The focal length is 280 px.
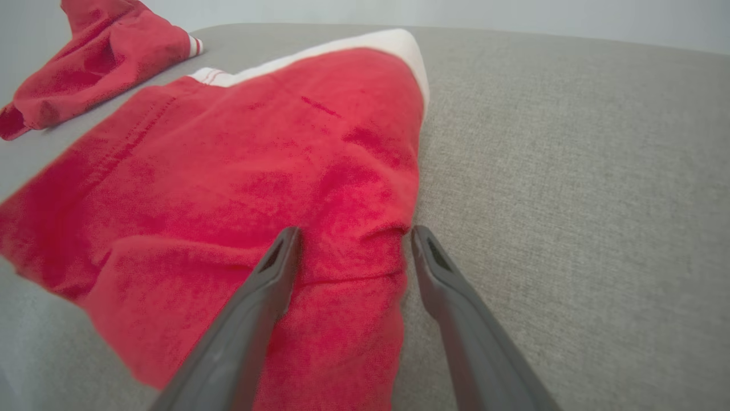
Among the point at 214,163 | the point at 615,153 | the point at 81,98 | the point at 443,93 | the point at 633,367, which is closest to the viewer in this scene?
the point at 633,367

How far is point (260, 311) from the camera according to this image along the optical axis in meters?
0.073

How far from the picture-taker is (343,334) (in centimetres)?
8.4

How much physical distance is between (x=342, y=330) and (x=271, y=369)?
0.99 inches

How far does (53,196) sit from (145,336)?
8.1 cm

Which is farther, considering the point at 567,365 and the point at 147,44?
the point at 147,44

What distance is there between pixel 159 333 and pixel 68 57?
39.0 cm

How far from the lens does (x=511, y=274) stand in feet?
0.361

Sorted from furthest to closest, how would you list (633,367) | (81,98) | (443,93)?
(81,98), (443,93), (633,367)

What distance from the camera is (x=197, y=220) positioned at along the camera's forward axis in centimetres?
10.8

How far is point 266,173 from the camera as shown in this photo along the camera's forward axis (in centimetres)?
10.8

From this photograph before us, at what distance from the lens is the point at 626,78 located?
186 mm

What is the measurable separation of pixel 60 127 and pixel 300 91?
0.343 metres

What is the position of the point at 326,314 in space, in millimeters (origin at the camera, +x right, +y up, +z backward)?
(-11, -34, -87)

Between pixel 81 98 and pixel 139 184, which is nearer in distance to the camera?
pixel 139 184

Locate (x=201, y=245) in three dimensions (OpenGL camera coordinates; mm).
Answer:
(-59, -15, -101)

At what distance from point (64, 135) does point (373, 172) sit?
0.354 m

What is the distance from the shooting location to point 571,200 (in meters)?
0.126

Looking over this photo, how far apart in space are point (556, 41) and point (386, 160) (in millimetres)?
246

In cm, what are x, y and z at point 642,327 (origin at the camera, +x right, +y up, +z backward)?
(9.6, -4.3, -9.1)

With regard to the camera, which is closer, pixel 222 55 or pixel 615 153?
pixel 615 153

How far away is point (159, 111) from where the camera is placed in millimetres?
138

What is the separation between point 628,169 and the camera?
0.131 meters
